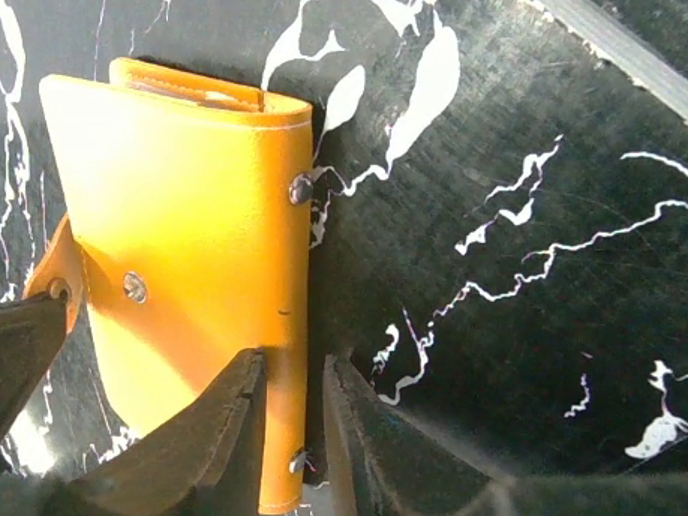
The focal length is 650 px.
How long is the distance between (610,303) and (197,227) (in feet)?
0.279

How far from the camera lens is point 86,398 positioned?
0.879 feet

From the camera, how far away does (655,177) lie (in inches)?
3.68

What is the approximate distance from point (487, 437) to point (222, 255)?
0.219 ft

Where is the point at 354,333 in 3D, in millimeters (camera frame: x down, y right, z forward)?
(17, 2, 144)

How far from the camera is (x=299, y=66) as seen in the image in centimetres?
13.2

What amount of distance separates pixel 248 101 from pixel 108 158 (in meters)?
0.040

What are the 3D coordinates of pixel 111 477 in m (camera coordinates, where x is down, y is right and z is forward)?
(0.026, -0.028, 0.074)

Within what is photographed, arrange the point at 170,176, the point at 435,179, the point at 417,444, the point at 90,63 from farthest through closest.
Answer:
the point at 90,63
the point at 170,176
the point at 435,179
the point at 417,444

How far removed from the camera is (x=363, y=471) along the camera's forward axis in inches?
3.31

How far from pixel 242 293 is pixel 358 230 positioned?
0.030 metres

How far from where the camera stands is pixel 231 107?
139mm

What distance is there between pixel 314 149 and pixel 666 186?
2.68 inches

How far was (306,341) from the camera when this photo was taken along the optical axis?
150 millimetres

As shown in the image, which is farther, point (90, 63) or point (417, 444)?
point (90, 63)

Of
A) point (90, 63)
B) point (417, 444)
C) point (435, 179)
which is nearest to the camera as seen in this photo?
point (417, 444)

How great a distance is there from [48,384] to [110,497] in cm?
25.9

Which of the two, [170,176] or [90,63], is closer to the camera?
[170,176]

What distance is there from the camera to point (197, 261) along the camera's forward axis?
0.148 metres

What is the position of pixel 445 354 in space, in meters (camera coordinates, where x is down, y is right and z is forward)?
(0.019, 0.020, 0.128)

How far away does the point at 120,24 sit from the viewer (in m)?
0.171

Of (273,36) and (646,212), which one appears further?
(273,36)

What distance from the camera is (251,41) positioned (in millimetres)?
140
